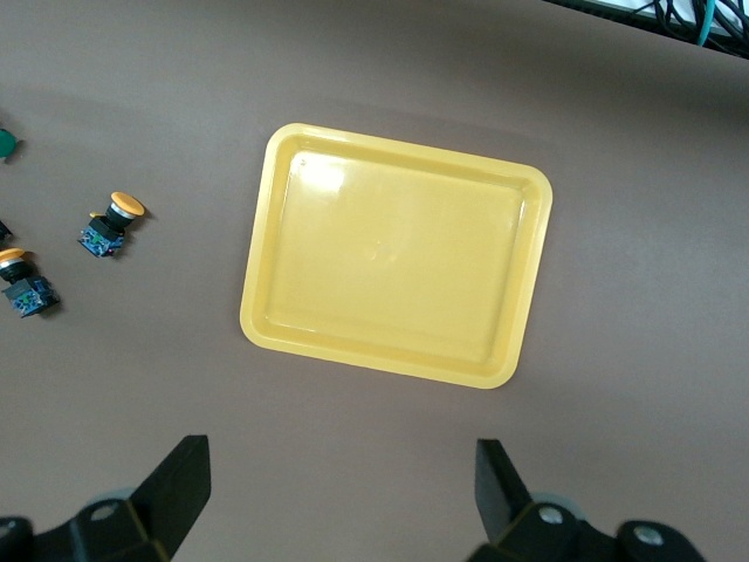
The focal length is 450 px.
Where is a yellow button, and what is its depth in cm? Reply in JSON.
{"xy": [125, 201], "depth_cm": 53.1}
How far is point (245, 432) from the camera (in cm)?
57.7
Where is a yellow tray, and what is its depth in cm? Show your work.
Location: (396, 251)
Edge pixels: (254, 230), (533, 282)
Apparent size = √((533 − 254)² + (282 − 230)²) = 284 px
True size ≈ 33.6 cm
Distance from the camera = focal length × true size / apparent size = 450 × 33.6 / 284 = 53.2 cm
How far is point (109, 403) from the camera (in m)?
0.579
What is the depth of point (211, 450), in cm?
58.0
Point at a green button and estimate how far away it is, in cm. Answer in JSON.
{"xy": [8, 146], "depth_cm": 54.4}
